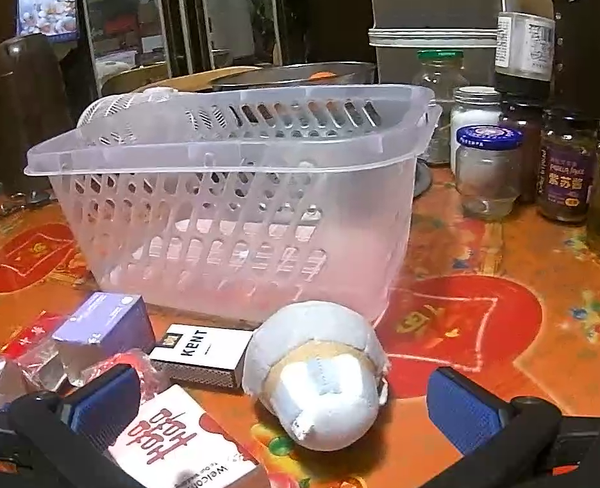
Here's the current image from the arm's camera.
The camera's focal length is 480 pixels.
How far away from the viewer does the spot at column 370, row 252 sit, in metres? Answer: 0.276
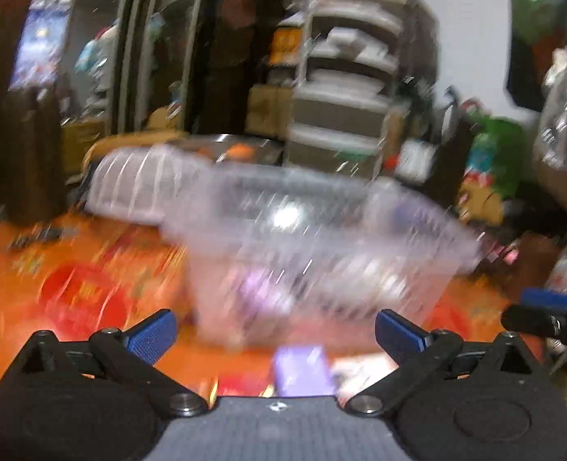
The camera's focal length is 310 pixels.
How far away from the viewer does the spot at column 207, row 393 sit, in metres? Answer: 0.223
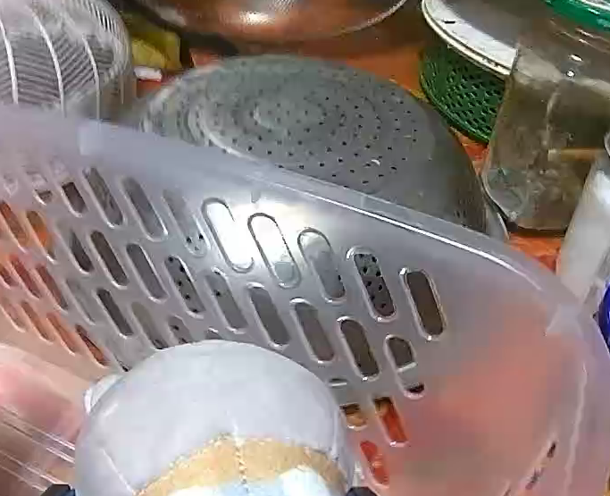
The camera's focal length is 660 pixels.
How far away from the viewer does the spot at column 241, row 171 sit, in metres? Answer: 0.204
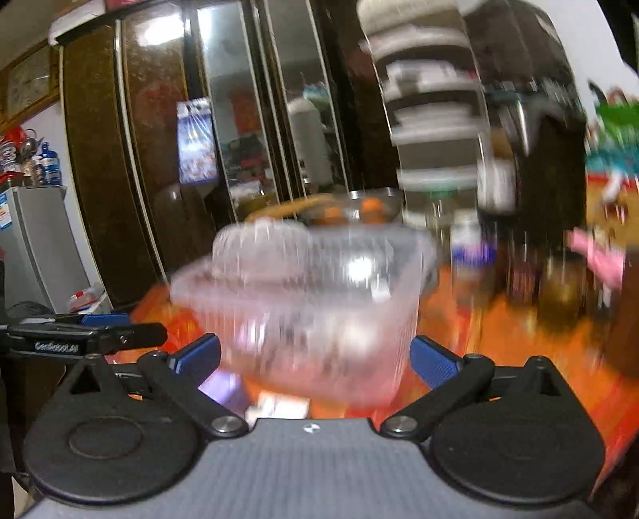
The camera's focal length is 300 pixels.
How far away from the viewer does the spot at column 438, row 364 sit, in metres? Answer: 0.101
